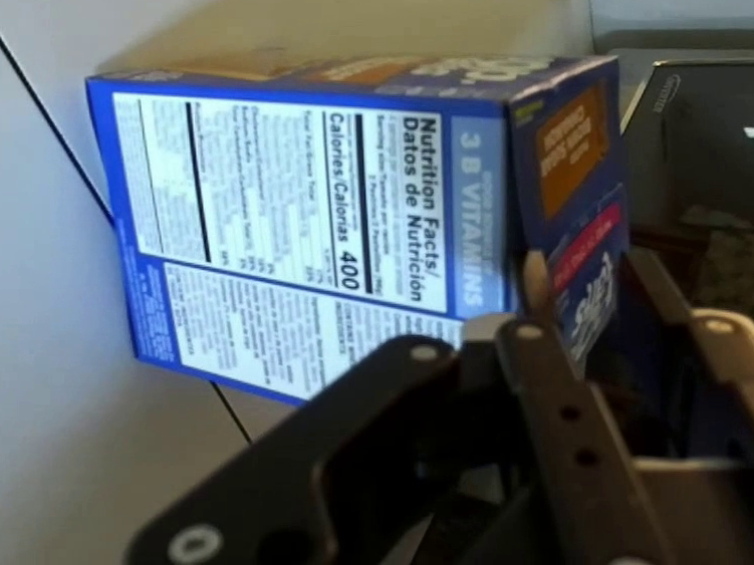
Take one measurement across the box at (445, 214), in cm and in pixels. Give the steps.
Actual size ~ 15.5 cm
Edge pixels: (119, 243), (624, 199)
Size in the image = sqrt((624 - 119)**2 + (243 - 199)**2) = 507 px
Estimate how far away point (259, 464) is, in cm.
9.5
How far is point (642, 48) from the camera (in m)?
0.59
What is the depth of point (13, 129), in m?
0.20
